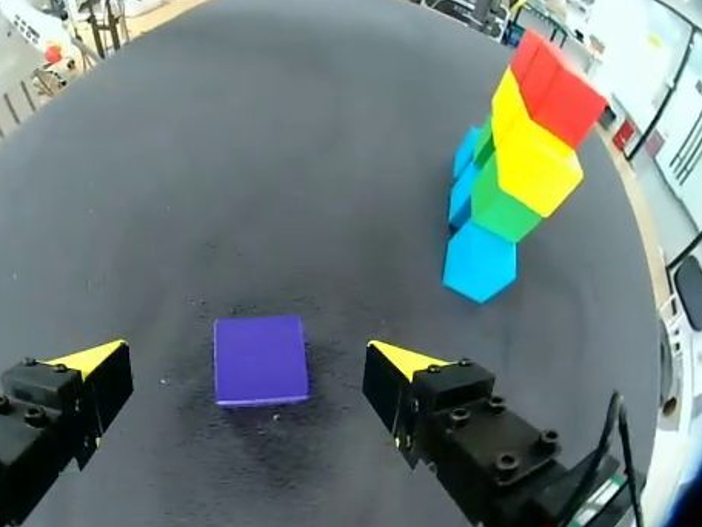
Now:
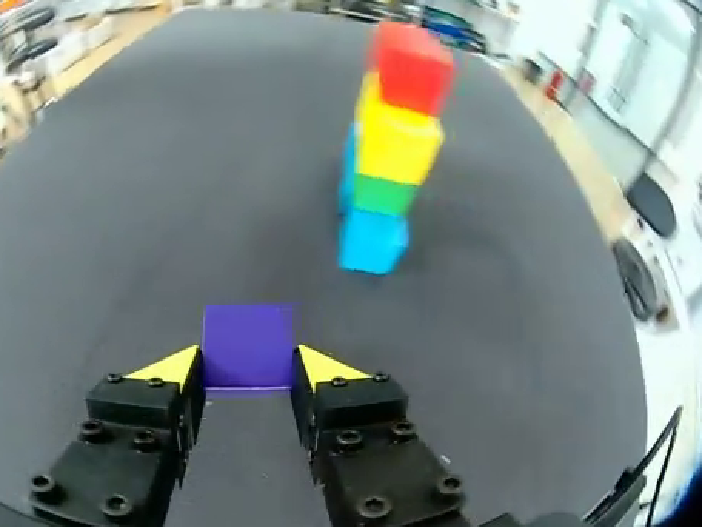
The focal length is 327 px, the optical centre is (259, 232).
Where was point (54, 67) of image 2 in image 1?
[130, 10]
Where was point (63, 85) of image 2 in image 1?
[139, 29]
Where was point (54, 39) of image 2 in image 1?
out of view
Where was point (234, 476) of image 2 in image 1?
[286, 498]
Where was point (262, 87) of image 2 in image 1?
[368, 65]
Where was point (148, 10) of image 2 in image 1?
out of view
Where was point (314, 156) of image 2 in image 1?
[422, 152]
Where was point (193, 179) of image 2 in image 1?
[291, 147]
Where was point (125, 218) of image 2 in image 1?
[208, 175]
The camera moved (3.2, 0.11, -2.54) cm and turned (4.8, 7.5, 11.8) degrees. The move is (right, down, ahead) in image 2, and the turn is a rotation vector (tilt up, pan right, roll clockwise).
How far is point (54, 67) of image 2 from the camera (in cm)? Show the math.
In image 1: (130, 10)
Lens distortion: too large to triangulate
Depth by eye ≈ 212.0 cm
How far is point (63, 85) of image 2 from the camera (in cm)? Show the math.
In image 1: (139, 29)
Lens distortion: too large to triangulate
Depth by eye ≈ 201.5 cm
